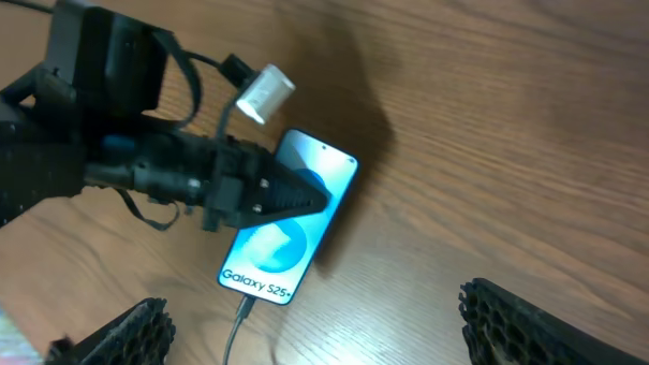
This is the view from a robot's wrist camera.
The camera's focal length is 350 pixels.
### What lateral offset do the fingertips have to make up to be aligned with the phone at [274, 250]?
2.7 cm to the left.

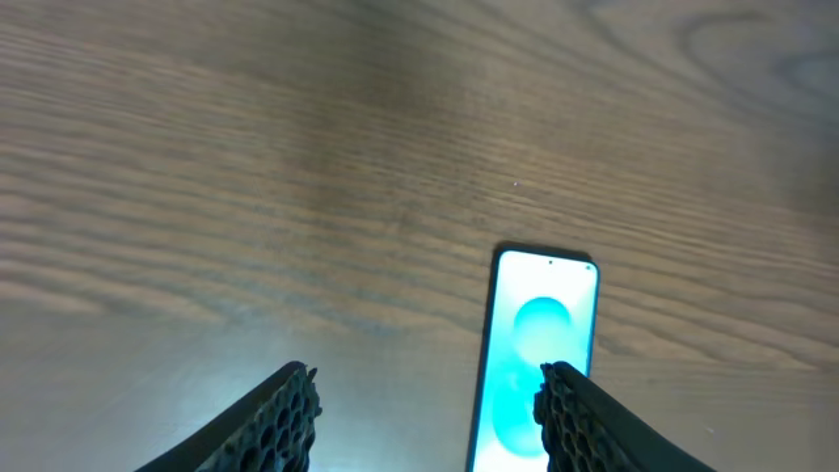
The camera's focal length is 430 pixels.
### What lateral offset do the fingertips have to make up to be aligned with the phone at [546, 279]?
8.0 cm to the right.

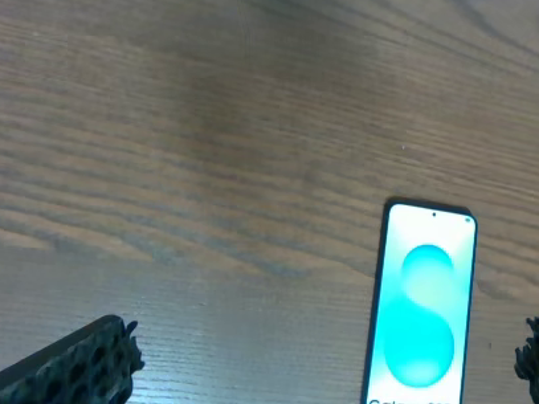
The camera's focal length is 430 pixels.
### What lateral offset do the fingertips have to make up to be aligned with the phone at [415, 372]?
6.4 cm to the right.

